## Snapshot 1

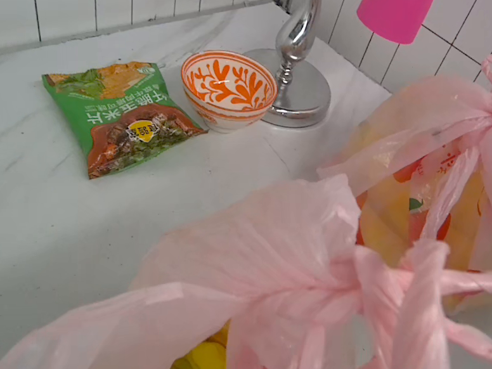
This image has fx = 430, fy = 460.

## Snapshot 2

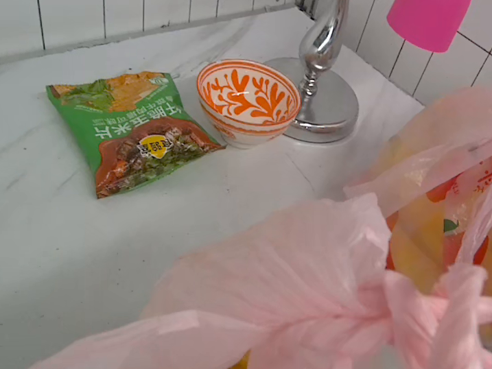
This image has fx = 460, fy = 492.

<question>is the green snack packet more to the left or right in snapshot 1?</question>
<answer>Left.</answer>
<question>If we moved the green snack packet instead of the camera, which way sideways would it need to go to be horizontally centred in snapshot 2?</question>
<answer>Right.</answer>
